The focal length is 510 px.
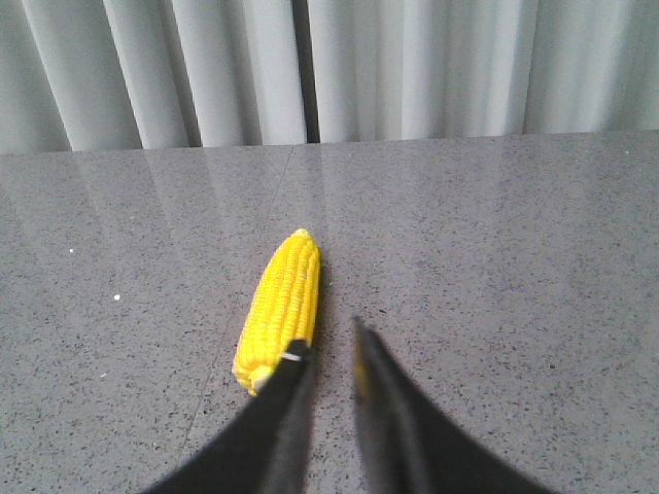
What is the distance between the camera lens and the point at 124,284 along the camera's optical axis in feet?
1.507

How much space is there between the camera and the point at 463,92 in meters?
0.683

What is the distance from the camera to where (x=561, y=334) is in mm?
368

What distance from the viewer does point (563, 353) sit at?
0.354m

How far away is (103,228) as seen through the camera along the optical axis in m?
0.551

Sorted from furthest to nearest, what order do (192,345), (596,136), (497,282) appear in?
(596,136), (497,282), (192,345)

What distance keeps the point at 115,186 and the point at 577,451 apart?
0.566 m

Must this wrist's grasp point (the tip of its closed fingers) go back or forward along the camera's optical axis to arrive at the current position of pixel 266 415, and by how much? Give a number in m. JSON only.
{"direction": "back", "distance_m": 0.036}

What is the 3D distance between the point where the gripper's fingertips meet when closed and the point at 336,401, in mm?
230

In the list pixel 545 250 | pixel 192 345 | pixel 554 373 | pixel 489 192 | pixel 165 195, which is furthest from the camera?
pixel 165 195

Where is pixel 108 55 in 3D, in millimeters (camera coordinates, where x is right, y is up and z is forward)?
(-293, 243, 690)

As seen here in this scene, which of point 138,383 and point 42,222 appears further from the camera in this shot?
point 42,222

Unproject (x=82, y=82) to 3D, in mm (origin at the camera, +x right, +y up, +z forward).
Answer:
(-335, 209, 703)

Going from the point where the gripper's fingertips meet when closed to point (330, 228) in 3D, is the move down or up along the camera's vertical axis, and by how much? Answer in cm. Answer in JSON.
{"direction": "up", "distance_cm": 3.8}

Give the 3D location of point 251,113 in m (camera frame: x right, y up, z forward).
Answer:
(-0.108, 0.175, 0.733)

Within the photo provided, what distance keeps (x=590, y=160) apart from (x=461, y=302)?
318 mm

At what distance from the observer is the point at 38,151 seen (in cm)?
77.5

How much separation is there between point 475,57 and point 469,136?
0.350ft

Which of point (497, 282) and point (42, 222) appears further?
point (42, 222)

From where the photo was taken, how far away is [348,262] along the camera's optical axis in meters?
0.465

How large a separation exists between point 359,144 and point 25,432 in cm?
50.7

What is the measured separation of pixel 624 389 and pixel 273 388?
1.036 ft

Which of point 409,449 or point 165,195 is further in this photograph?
point 165,195

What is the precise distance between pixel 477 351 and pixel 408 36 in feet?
1.396

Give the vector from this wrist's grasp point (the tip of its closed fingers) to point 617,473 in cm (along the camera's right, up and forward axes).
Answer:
(15.6, -9.8, 16.2)

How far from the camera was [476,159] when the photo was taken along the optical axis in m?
0.631

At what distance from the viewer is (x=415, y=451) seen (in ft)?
0.228
